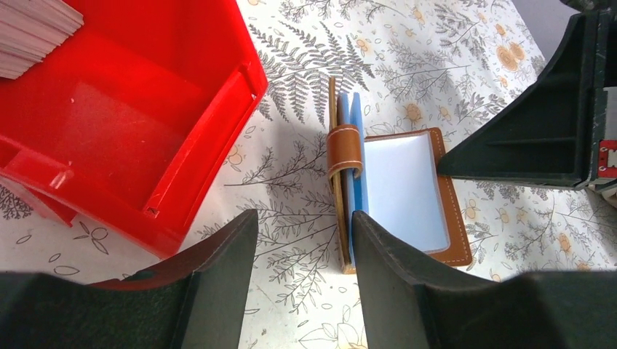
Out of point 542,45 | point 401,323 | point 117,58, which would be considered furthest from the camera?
point 542,45

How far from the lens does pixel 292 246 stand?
0.657 ft

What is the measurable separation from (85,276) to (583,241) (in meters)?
0.461

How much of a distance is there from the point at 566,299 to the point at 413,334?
1.42 inches

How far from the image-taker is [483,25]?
426 mm

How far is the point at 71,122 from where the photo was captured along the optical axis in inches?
6.62

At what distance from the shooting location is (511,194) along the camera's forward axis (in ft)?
1.049

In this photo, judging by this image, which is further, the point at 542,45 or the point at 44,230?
the point at 542,45

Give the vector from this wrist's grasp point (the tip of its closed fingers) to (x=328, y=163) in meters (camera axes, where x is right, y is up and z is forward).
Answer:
(0.012, 0.026, 0.015)

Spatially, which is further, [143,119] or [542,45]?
[542,45]

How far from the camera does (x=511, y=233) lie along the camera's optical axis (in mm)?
299

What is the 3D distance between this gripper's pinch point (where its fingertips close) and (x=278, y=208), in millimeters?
59

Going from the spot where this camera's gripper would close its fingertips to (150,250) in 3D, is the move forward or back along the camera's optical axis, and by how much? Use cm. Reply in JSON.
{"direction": "back", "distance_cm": 1.8}

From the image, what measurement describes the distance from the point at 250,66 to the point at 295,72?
83 millimetres

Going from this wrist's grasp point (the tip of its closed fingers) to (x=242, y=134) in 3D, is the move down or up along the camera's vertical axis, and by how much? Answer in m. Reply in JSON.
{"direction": "up", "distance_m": 0.048}

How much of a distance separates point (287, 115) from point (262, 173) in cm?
5.2

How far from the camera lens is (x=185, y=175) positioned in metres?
0.146

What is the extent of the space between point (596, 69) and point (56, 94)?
0.297 metres

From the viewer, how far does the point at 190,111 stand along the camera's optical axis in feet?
0.653

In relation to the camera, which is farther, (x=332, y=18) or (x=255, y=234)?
(x=332, y=18)

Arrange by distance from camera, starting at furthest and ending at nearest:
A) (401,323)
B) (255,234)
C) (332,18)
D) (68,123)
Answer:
(332,18)
(68,123)
(255,234)
(401,323)

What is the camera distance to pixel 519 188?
0.329 m

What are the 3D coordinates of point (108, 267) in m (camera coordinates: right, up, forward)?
(-0.101, -0.045, 0.155)

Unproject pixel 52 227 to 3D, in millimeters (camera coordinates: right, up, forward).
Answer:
(-125, -24, 151)

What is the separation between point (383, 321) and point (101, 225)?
0.148 meters

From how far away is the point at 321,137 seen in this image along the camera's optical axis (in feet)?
0.787

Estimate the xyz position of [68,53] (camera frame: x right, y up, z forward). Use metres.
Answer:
(-0.139, 0.072, 0.178)
